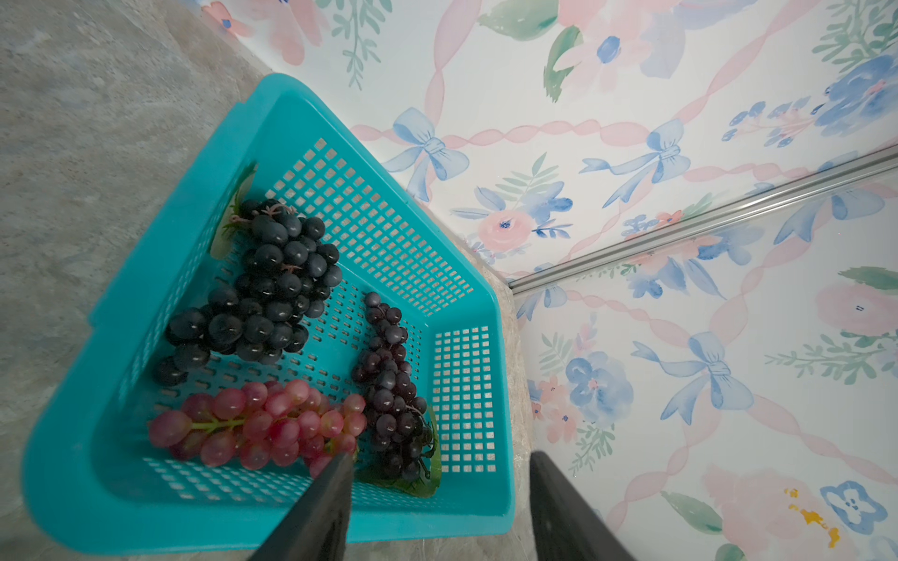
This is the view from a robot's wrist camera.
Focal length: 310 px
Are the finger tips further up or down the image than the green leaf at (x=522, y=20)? In the image, the finger tips appear further down.
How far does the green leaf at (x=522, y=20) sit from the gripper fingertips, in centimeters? Close to 43.3 centimeters.
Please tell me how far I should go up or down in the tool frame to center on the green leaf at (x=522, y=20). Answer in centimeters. The gripper should go 18.0 centimeters up.
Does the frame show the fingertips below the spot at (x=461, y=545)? No.
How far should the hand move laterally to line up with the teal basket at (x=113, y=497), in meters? Probably 0.106 meters to the left.
